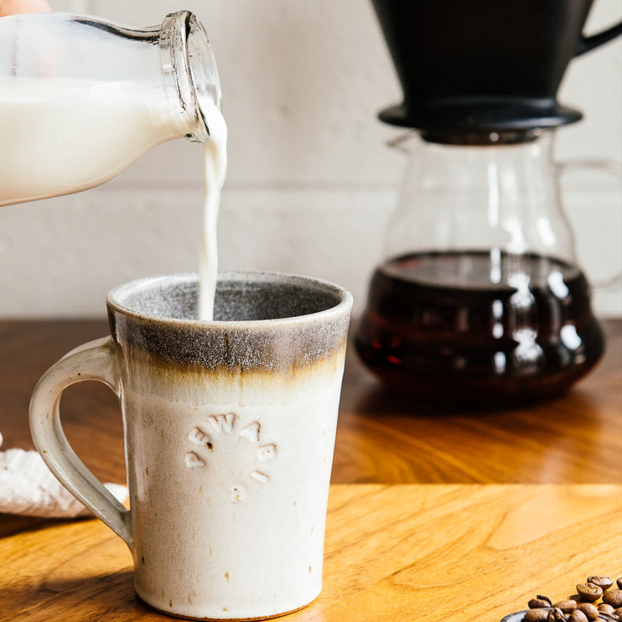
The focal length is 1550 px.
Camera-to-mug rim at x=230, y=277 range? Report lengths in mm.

595 mm

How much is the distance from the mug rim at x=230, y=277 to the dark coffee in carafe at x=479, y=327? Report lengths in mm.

211 mm

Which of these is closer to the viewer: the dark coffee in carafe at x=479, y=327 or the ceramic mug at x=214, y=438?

The ceramic mug

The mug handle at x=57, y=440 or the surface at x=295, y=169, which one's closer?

The mug handle at x=57, y=440

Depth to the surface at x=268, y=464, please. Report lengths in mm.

538 mm

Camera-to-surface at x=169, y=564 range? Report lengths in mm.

552 mm

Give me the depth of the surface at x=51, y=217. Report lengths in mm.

1001 mm

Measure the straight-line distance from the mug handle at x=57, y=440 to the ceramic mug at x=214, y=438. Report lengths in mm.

69 mm

